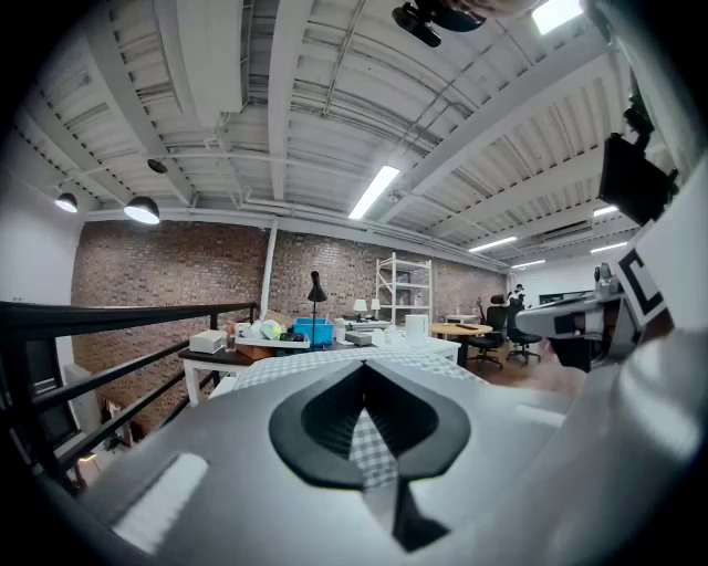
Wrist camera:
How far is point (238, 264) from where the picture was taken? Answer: 8.6 ft
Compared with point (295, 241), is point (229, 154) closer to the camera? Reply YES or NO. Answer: YES
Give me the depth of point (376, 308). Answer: 9.2 ft
